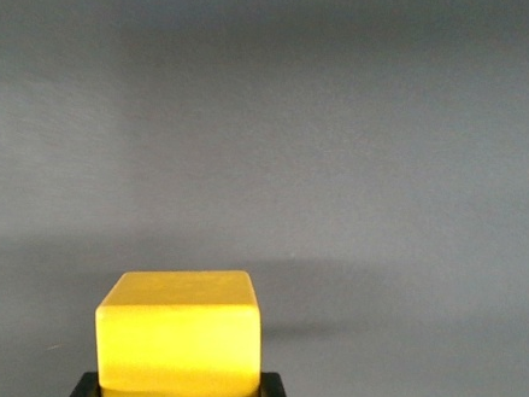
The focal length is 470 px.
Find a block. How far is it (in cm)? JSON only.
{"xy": [178, 327], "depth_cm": 13.6}
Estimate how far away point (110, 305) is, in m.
0.138
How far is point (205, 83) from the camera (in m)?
0.238
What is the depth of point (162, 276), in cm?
17.4
